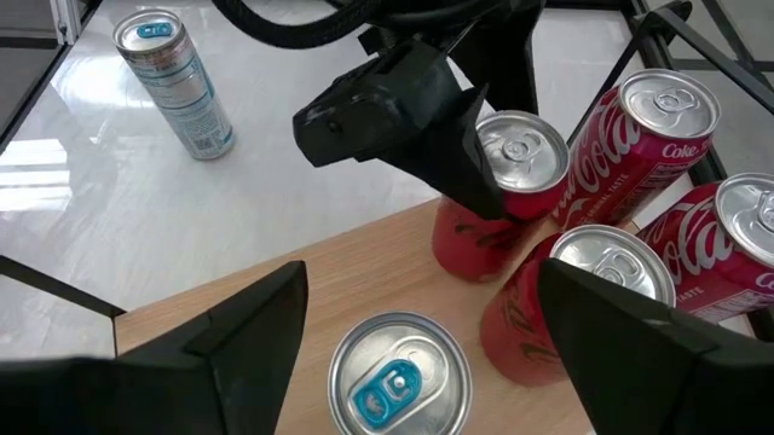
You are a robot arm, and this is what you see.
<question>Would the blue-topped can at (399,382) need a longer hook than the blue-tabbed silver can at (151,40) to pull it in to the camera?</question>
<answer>No.</answer>
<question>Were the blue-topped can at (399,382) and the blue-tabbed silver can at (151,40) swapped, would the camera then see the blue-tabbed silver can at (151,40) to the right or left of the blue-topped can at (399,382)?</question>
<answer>Right.</answer>
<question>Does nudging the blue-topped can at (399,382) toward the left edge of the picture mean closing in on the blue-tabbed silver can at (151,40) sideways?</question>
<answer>Yes.</answer>
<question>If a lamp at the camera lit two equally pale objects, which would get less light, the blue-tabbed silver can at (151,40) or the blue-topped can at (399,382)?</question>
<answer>The blue-tabbed silver can.</answer>
